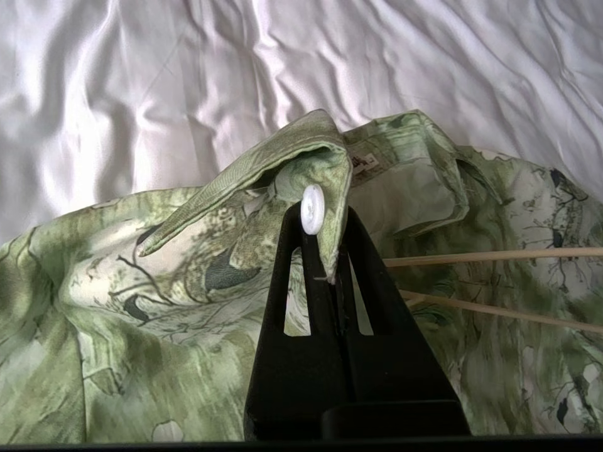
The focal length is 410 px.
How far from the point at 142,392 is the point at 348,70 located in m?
0.316

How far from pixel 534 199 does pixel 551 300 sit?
3.61 inches

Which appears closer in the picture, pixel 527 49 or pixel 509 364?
pixel 509 364

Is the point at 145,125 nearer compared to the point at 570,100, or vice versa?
the point at 145,125

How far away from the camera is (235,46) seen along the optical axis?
352mm

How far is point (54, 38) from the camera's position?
11.90 inches

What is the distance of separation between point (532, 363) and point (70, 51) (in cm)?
45.7

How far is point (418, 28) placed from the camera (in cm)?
42.1

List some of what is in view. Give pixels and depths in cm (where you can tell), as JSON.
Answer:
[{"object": "shirt", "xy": [88, 326], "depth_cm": 23.5}, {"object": "white button", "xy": [313, 209]}]

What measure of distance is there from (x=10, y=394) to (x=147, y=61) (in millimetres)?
253

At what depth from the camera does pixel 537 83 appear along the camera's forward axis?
462 mm

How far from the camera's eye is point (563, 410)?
0.369 meters

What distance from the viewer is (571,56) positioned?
487 millimetres

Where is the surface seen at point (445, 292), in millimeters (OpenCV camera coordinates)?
(112, 52, 322)

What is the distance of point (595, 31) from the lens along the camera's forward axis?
51.3cm

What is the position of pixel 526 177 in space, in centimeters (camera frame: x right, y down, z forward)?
(20.0, -4.3, 37.4)

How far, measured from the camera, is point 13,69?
0.287 metres
